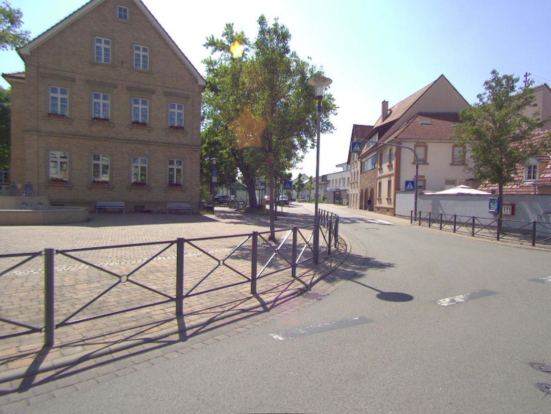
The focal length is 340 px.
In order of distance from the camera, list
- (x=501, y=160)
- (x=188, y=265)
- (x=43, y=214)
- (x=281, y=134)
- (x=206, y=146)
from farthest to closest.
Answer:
(x=206, y=146)
(x=501, y=160)
(x=43, y=214)
(x=281, y=134)
(x=188, y=265)

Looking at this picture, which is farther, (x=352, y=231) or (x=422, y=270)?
(x=352, y=231)

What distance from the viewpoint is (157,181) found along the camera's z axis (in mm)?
25346

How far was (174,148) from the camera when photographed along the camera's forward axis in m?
25.7

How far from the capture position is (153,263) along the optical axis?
7.71m

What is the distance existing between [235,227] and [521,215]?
47.9 feet

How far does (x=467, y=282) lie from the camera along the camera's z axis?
664cm

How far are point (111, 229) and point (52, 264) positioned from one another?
5619mm

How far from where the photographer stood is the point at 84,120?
23.2m

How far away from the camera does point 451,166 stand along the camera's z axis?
32206mm

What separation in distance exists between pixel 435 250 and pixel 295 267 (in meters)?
5.48

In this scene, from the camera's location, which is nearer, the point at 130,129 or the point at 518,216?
the point at 518,216

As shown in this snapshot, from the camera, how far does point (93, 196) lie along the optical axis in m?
23.7

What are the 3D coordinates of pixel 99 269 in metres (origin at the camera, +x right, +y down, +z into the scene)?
(-3.54, 1.20, 6.86)

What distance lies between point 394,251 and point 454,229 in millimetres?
9127

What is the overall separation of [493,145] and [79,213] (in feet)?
68.2

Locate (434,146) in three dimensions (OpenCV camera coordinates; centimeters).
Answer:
(1521, -553, 3228)

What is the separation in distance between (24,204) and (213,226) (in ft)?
30.3

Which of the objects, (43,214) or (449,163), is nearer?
(43,214)

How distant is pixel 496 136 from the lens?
16.9 meters

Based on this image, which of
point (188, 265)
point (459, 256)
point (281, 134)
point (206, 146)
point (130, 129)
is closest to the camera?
point (188, 265)

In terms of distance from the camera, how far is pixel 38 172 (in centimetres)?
2228

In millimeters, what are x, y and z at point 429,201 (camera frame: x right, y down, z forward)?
(11357, -394, 24944)
